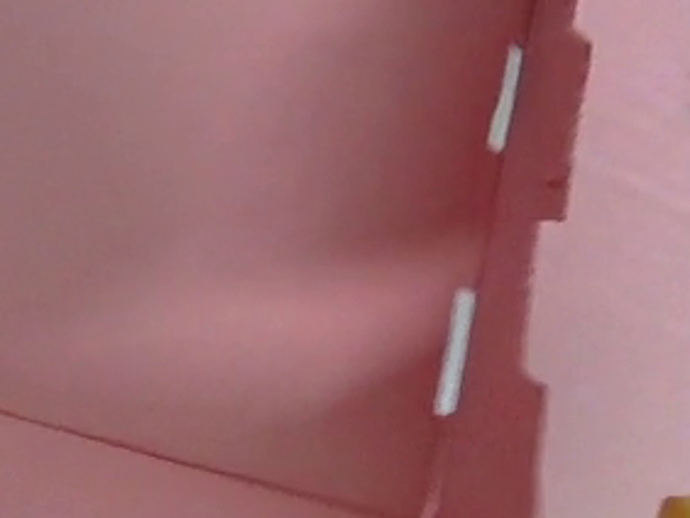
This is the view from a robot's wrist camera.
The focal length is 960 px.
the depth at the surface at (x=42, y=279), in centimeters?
It's about 11.2 centimeters away.
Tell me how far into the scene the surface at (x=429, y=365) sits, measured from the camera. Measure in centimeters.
About 15.8 centimeters.
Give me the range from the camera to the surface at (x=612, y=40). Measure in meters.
Approximately 0.127 meters.
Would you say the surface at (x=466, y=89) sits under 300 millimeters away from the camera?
Yes.
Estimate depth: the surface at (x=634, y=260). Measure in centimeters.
The camera is 12.4 centimeters from the surface at (x=634, y=260).
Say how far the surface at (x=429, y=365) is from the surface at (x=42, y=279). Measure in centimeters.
Roughly 6.8 centimeters in a straight line.
